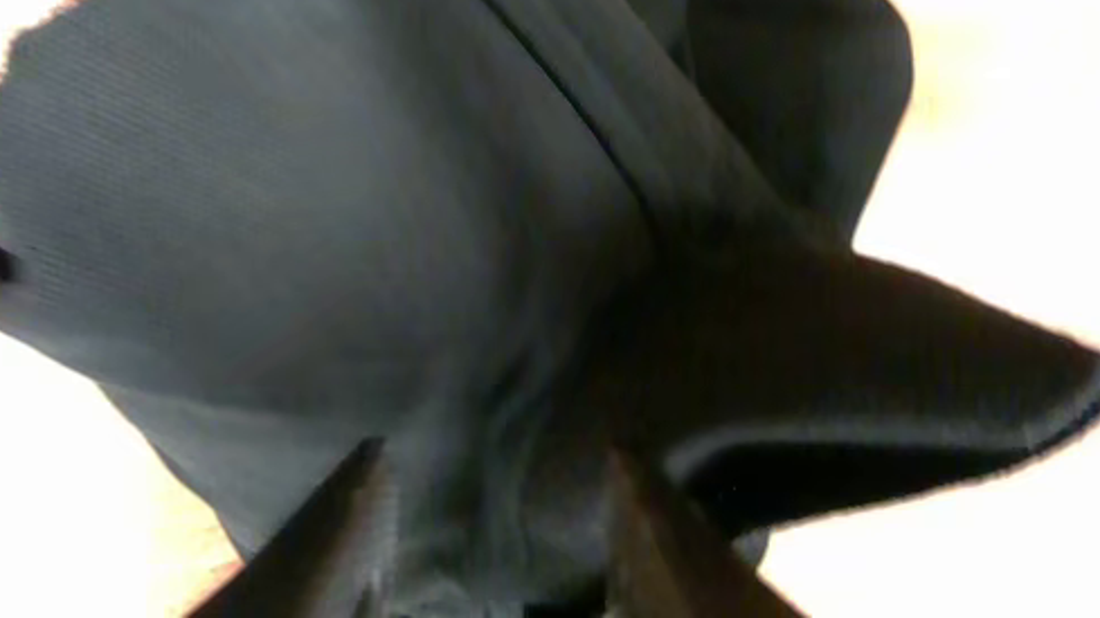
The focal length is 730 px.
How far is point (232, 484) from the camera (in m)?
0.164
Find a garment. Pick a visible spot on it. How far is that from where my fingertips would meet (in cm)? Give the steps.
Where the fingertips would meet: at (499, 472), depth ≈ 9.5 cm
Garment: at (424, 160), depth ≈ 15.3 cm
Forward = object depth - fingertip depth = 15.3 - 9.5 = 5.8 cm
Right of the fingertips ≈ -1.6 cm
Down from the fingertips ≈ -4.5 cm
Distance = √(forward² + right² + down²) = √(5.8² + (-1.6)² + (-4.5)²) = 7.5 cm
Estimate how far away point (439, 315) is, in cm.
16.5
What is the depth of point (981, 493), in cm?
36.1
